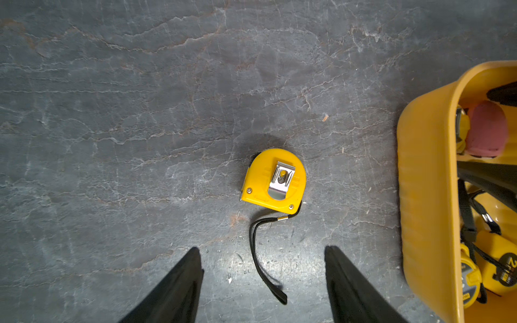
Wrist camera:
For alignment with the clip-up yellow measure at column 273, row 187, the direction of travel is right.
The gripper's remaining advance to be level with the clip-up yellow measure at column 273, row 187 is 3.0 inches.
